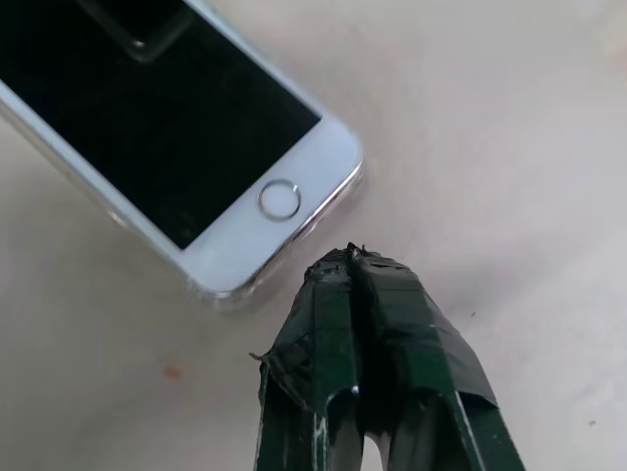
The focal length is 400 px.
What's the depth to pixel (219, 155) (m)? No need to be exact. 0.10
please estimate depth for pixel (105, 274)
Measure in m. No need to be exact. 0.10
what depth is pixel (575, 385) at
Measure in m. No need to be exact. 0.12
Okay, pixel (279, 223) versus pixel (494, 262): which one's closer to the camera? pixel (279, 223)
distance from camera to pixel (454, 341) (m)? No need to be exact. 0.06
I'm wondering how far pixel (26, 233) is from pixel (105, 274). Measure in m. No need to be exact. 0.02
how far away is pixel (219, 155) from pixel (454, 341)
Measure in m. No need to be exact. 0.07
